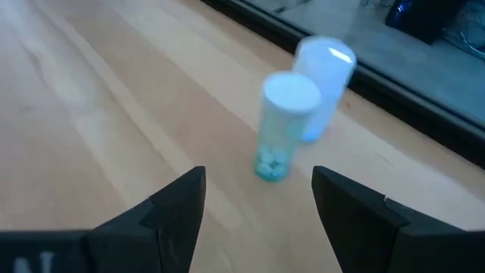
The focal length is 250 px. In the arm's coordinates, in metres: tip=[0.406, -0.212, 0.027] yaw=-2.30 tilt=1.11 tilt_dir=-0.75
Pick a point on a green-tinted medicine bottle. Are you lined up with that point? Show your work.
Green-tinted medicine bottle: pixel (283, 126)
Spot straight below the gripper: (257, 212)
Error right in the picture ≈ 0.008 m
Error up in the picture ≈ 0.019 m
Picture right, in the arm's axes = (cos(yaw), sin(yaw)) = (cos(-2.30), sin(-2.30)) = (-0.666, -0.746)
Picture up, in the arm's axes = (-sin(yaw), cos(yaw)) = (0.746, -0.666)
Move = error right × picture right + error up × picture up = 0.008 × (-0.666, -0.746) + 0.019 × (0.746, -0.666) = (0.009, -0.019) m
Target = tip + move = (0.406, -0.212) + (0.009, -0.019) = (0.415, -0.231) m
Distance to move = √(0.009² + (-0.019)²) = 0.021 m
Lined up (within 0.02 m)? 0.021 ≥ 0.02, so no
